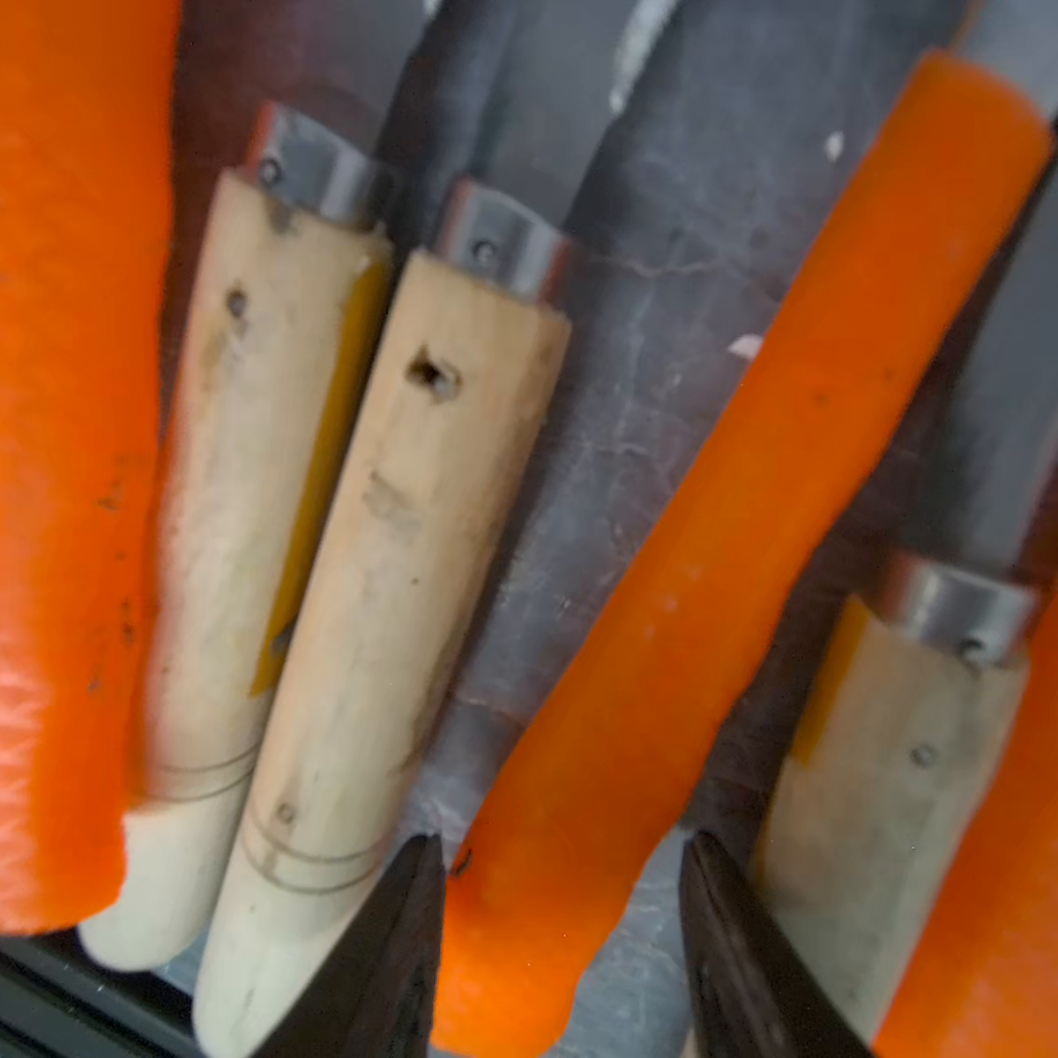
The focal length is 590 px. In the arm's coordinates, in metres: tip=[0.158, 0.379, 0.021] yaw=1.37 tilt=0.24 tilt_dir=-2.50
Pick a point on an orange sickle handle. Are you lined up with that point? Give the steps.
Orange sickle handle: pixel (18, 611)
Where the gripper would land: (568, 867)
Gap right in the image ≈ -0.058 m
Gap up in the image ≈ 0.048 m
Image right, in the arm's axes = (cos(yaw), sin(yaw)) = (cos(1.37), sin(1.37)) = (0.199, 0.980)
Image up, in the arm's axes = (-sin(yaw), cos(yaw)) = (-0.980, 0.199)
Move = gap right × image right + gap up × image up = -0.058 × (0.199, 0.980) + 0.048 × (-0.980, 0.199) = (-0.059, -0.047) m
Goal = tip + move = (0.158, 0.379) + (-0.059, -0.047) = (0.099, 0.332) m
Length of the move = √((-0.059)² + (-0.047)²) = 0.075 m
Lined up (within 0.02 m)? 0.075 ≥ 0.02, so no
